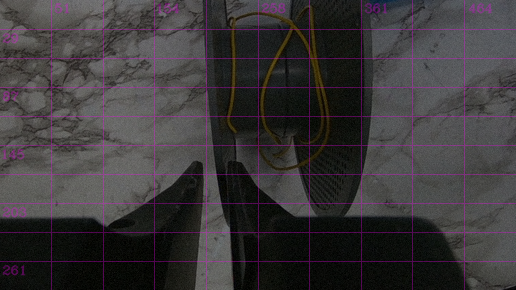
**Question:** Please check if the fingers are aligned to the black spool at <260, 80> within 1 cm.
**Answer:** no

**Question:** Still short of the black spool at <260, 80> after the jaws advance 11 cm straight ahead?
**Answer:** no

